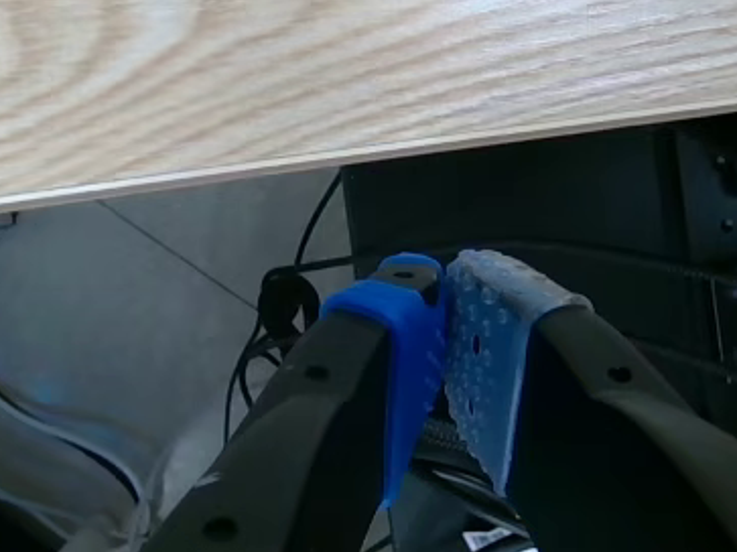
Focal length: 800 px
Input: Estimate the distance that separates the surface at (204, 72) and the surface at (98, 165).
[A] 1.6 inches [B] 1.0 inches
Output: B
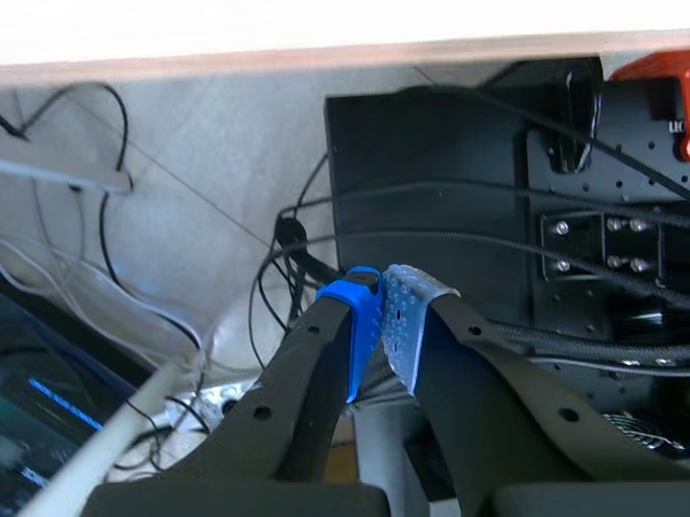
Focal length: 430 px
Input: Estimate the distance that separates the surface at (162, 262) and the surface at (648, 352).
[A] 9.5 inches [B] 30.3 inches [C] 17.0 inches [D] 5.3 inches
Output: B
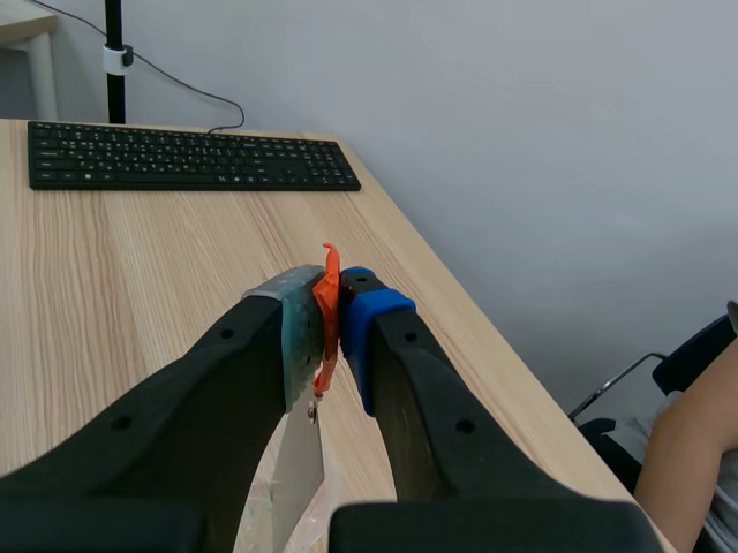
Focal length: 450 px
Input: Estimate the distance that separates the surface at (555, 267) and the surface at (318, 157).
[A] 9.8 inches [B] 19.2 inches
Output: B
